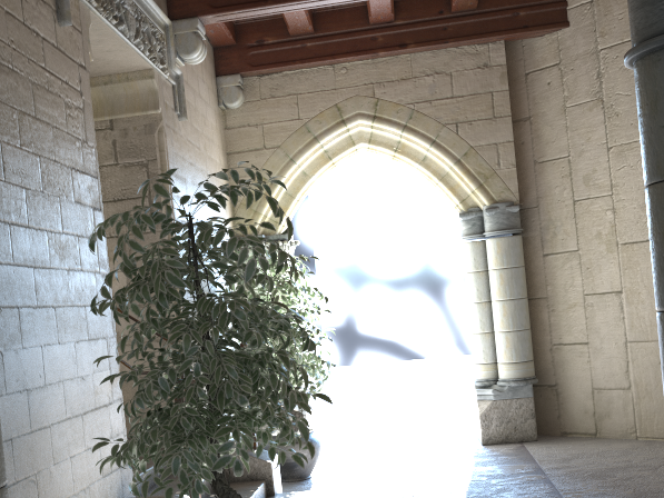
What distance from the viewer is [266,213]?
299 inches

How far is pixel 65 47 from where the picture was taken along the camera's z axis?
13.0 feet

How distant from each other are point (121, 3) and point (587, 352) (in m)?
4.20

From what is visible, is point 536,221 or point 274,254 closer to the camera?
point 274,254

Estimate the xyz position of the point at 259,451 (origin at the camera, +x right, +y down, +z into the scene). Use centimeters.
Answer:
(-23, 66, 316)

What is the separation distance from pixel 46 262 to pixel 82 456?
0.74 m

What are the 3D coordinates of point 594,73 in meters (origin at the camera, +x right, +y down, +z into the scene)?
(1.81, -1.20, 7.16)

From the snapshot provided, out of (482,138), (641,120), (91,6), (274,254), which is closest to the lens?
(641,120)

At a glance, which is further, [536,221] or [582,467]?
[536,221]

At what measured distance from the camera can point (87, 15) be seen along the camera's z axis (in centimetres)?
433

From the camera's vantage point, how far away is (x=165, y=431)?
122 inches

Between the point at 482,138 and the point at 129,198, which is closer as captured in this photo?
the point at 129,198

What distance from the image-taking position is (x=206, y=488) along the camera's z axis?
3.00m

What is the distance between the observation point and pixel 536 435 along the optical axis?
7.27 metres

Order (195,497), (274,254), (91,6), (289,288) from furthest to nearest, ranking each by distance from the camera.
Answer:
(289,288) → (91,6) → (274,254) → (195,497)

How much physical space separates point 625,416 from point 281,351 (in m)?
4.61

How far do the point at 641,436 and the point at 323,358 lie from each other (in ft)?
7.71

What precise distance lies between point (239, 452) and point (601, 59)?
16.1 ft

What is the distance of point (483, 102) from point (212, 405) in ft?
16.4

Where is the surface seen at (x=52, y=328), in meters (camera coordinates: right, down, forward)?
(-0.99, 0.28, 3.42)

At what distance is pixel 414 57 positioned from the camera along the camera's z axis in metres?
7.51

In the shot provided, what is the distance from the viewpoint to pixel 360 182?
937cm

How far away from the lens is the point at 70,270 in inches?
145
